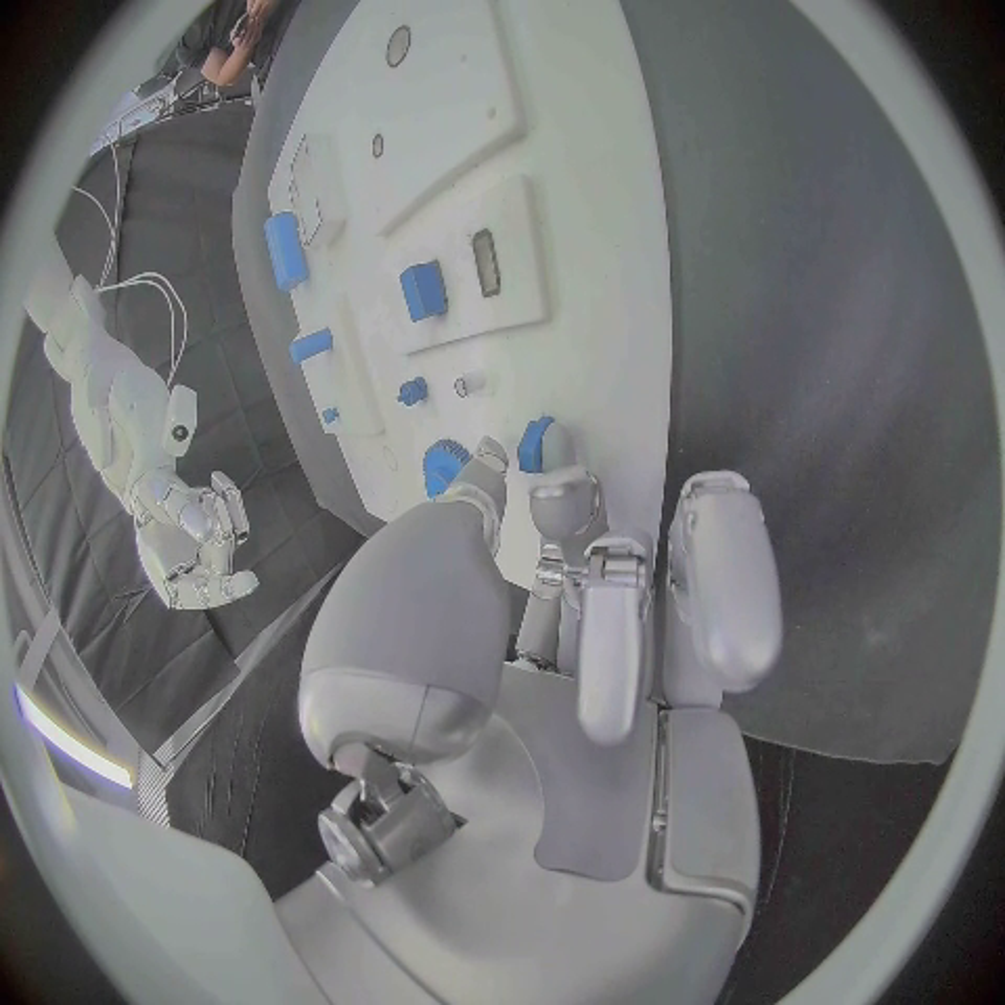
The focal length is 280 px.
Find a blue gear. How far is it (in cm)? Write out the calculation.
Location: (444, 459)
Opposite edges: (426, 483), (458, 442)
Size in pixels = √((458 − 426)² + (483 − 442)²) = 52 px
True size ≈ 3.8 cm
Depth = focal length × true size ÷ size in pixels = 280 × 3.8 ÷ 52 = 20.5 cm
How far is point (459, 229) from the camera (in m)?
0.109
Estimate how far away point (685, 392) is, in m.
0.103
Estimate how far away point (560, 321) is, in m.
0.114
